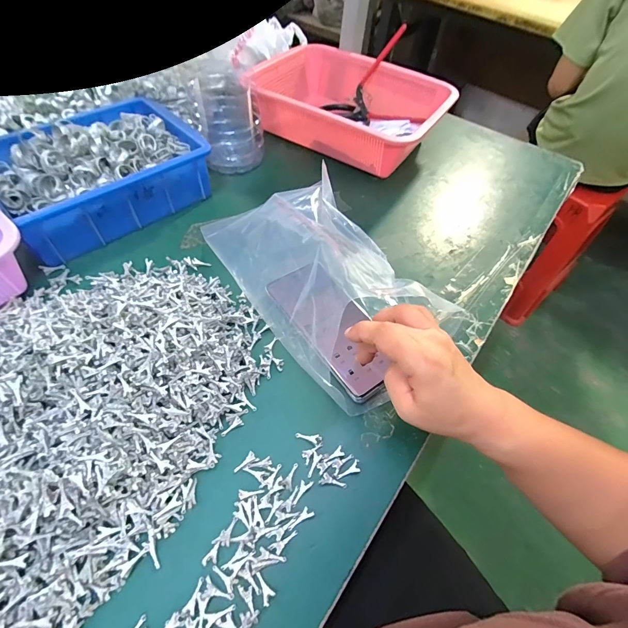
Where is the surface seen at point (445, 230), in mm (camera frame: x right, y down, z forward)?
(180, -114, 468)

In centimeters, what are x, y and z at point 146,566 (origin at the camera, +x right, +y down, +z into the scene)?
(-11.9, 17.9, 24.3)

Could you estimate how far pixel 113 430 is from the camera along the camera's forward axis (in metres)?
0.261

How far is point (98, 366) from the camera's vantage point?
0.279m

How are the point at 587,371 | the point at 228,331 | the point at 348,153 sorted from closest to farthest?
the point at 228,331
the point at 348,153
the point at 587,371

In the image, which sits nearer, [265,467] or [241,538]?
[241,538]

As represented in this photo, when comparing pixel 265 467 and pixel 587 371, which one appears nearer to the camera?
pixel 265 467

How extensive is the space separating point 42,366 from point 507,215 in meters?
0.566

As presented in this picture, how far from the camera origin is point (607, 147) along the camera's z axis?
88.0 cm

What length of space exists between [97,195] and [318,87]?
472mm

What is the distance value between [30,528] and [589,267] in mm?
1831

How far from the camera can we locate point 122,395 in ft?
0.887

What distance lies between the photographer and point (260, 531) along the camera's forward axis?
25.5 centimetres

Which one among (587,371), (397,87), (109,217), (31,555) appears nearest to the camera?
(31,555)

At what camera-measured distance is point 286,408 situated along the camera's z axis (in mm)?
317

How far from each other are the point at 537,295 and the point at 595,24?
2.480ft

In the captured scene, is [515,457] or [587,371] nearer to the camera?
[515,457]

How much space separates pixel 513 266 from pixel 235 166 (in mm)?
418

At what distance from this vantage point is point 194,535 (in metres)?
0.256

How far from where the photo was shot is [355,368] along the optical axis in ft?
1.078

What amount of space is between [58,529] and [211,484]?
103 mm

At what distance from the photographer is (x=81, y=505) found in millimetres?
242

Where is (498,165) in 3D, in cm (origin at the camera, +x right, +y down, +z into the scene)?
(30.4, -24.5, 56.7)
